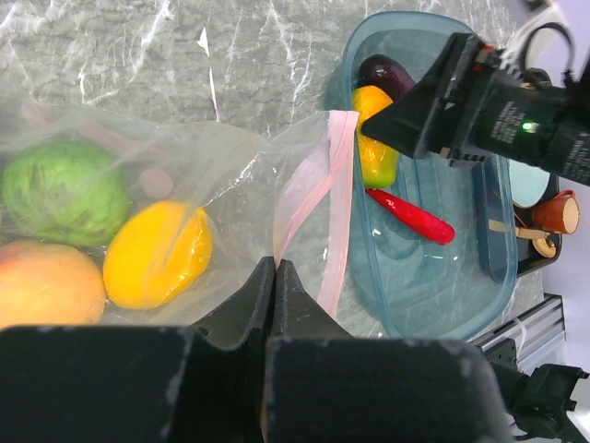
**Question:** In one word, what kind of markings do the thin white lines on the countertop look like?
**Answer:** Veins

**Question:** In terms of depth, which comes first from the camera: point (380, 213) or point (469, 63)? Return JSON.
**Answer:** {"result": "point (469, 63)"}

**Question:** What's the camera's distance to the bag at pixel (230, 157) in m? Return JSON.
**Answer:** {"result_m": 0.346}

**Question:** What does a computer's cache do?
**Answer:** It keeps frequently used data close at hand so that it can be accessed more quickly.

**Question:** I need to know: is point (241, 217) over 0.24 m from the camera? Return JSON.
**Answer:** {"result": true}

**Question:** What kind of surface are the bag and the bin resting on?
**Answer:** A grey, marble-look surface

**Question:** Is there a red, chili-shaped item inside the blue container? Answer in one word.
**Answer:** Yes

